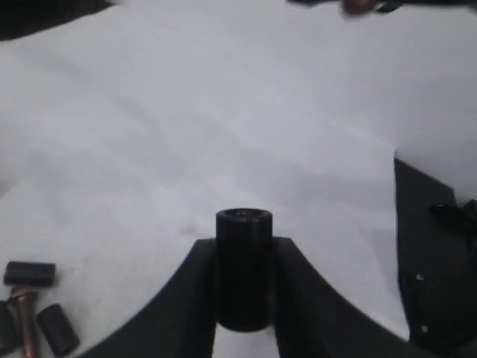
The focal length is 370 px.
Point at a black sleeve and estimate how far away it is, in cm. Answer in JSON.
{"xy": [244, 283], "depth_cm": 10.4}
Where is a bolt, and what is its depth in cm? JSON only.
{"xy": [26, 320], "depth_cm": 26.4}
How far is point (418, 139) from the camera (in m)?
0.647
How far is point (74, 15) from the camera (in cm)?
62.8
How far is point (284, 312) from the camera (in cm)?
9.2
